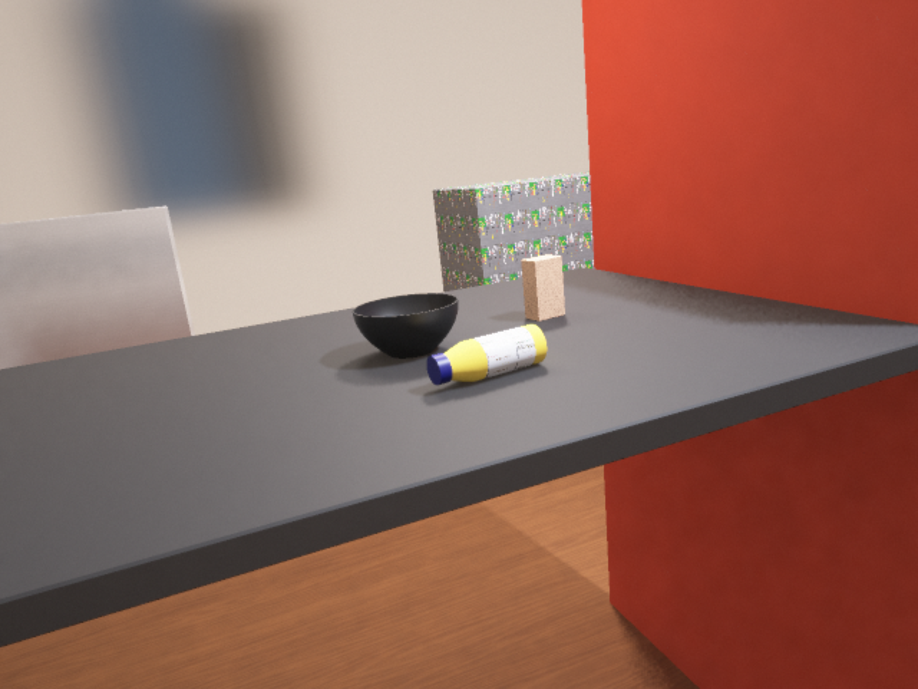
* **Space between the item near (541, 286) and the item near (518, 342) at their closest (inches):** 6.7
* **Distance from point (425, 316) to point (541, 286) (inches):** 8.5
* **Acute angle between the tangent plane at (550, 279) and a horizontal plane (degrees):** 90
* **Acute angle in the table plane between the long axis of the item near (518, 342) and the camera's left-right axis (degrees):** 31
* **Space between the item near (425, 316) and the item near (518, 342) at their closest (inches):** 2.9
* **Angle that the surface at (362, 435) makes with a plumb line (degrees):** 90
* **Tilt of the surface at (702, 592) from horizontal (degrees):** 90
